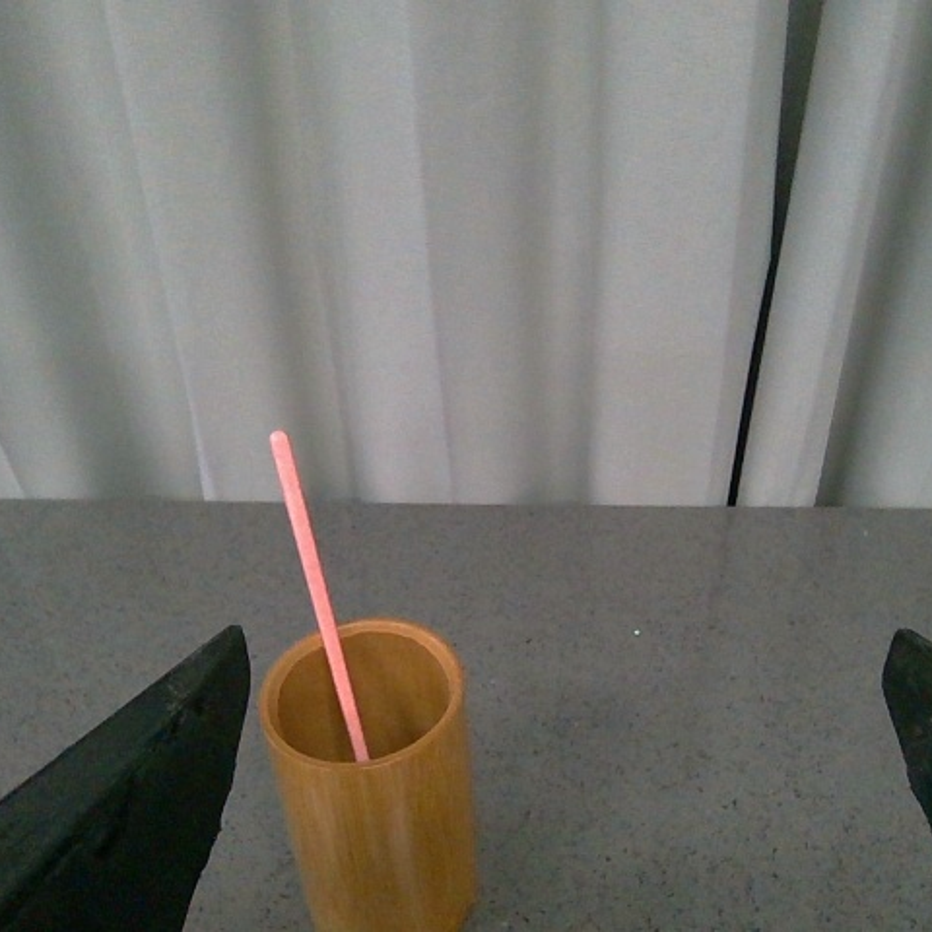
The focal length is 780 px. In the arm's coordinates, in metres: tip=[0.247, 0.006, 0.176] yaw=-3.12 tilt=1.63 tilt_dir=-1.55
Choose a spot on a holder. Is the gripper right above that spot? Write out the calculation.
Holder: pixel (367, 787)
Going straight down, the gripper lands: below the image
Offset right in the image: about -0.056 m
Offset up in the image: about 0.114 m
Image right, in the arm's axes = (cos(yaw), sin(yaw)) = (cos(-3.12), sin(-3.12)) = (-1.000, -0.022)
Image up, in the arm's axes = (-sin(yaw), cos(yaw)) = (0.022, -1.000)
Move = offset right * image right + offset up * image up = -0.056 * (-1.000, -0.022) + 0.114 * (0.022, -1.000) = (0.059, -0.113) m
Target = tip + move = (0.247, 0.006) + (0.059, -0.113) = (0.306, -0.107) m
Distance to move = sqrt(0.059^2 + (-0.113)^2) = 0.127 m
Lined up (within 0.02 m)? 0.127 >= 0.02, so no
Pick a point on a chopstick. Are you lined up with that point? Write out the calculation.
Chopstick: pixel (315, 585)
Going straight down, the gripper lands: below the image
Offset right in the image: about -0.083 m
Offset up in the image: about 0.182 m
Image right, in the arm's axes = (cos(yaw), sin(yaw)) = (cos(-3.12), sin(-3.12)) = (-1.000, -0.022)
Image up, in the arm's axes = (-sin(yaw), cos(yaw)) = (0.022, -1.000)
Move = offset right * image right + offset up * image up = -0.083 * (-1.000, -0.022) + 0.182 * (0.022, -1.000) = (0.087, -0.180) m
Target = tip + move = (0.247, 0.006) + (0.087, -0.180) = (0.334, -0.174) m
Distance to move = sqrt(0.087^2 + (-0.180)^2) = 0.200 m
Lined up (within 0.02 m)? 0.200 >= 0.02, so no
